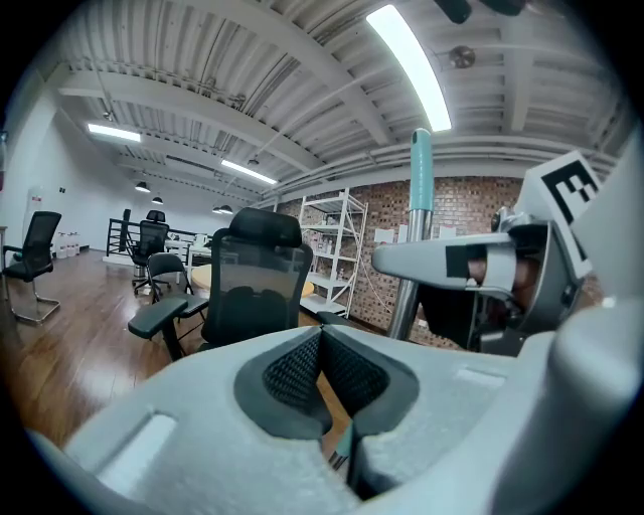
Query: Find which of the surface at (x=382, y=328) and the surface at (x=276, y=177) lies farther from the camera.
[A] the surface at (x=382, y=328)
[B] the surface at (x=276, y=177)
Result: B
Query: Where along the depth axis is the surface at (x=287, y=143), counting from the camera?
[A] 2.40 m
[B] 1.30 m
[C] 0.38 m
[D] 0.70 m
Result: A
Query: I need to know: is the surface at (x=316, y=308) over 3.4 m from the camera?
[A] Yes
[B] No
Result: B
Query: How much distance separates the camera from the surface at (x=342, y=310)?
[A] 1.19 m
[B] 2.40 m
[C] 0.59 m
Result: B
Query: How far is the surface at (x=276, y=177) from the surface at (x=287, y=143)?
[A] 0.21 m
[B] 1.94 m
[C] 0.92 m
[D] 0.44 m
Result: B
